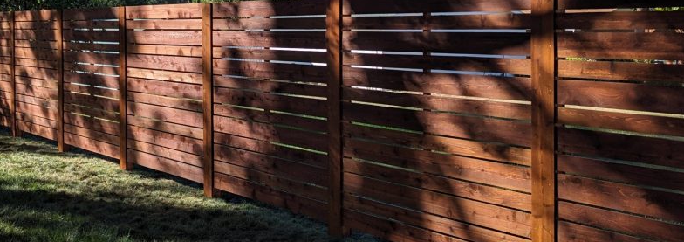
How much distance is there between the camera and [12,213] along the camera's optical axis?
5.62 meters

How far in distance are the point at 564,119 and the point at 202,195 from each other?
12.9 ft

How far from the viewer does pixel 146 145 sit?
7318mm

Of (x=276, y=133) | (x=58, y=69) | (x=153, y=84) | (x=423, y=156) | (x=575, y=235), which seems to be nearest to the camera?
(x=575, y=235)

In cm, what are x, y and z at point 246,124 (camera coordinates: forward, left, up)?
(595, 83, -3)

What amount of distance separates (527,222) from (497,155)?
16.3 inches

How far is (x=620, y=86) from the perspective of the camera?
135 inches

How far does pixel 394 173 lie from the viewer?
15.2 feet

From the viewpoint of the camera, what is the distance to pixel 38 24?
361 inches

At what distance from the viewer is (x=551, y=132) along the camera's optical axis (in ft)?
12.3

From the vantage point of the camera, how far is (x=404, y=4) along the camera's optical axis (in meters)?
4.50

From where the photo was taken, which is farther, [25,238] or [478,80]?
[25,238]

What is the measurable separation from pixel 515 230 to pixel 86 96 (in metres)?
6.01

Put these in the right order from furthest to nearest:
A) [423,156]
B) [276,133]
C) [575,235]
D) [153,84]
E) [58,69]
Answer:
[58,69]
[153,84]
[276,133]
[423,156]
[575,235]

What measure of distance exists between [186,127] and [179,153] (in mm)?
322

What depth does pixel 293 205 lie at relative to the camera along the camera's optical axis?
5.60 meters

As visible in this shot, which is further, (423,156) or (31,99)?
(31,99)

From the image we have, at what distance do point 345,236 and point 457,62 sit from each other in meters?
1.72

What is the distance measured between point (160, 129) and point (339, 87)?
281 cm

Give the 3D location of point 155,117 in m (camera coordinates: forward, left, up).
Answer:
(7.09, 1.94, 0.04)

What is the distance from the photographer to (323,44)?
16.9ft

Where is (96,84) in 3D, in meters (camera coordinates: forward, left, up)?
(8.10, 2.94, 0.44)

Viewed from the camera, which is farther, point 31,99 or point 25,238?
point 31,99
